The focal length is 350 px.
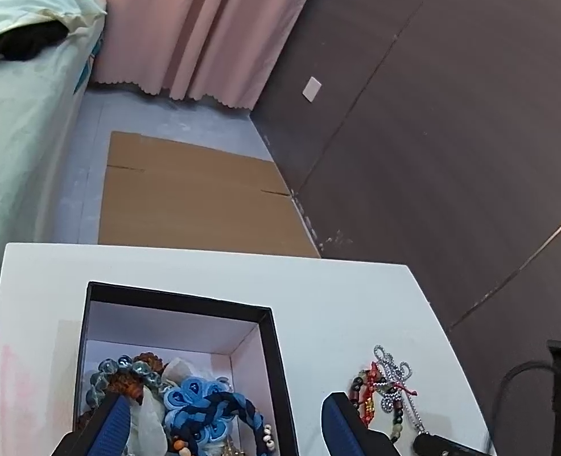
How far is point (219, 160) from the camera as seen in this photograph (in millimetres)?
1312

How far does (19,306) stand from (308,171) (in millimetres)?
1165

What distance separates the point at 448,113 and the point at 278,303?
0.763 metres

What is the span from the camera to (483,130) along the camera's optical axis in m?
0.704

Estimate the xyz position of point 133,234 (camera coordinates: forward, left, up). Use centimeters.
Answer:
(85.2, 37.5, -0.7)

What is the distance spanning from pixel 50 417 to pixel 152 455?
0.065m

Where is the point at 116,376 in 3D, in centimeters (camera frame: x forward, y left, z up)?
(15.3, 8.4, -7.4)

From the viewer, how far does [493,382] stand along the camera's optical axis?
578 mm

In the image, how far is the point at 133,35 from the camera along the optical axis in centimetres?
121.9

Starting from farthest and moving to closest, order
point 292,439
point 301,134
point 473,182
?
point 301,134 > point 473,182 > point 292,439

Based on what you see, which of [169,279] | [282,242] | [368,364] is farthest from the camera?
[282,242]

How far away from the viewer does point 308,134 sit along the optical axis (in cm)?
130.8

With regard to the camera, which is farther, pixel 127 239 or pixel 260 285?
pixel 127 239

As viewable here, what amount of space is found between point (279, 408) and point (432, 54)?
100.4 cm

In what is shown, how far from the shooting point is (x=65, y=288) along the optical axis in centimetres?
19.9

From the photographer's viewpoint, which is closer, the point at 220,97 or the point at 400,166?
the point at 400,166

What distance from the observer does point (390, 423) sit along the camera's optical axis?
250mm

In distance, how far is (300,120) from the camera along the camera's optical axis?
4.477ft

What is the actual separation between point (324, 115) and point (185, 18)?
2.271 ft

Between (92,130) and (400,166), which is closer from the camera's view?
(400,166)

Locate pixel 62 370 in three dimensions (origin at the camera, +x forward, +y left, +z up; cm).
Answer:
(16.0, 12.5, -7.8)

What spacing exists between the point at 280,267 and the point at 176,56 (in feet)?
4.503

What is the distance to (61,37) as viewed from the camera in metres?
0.533
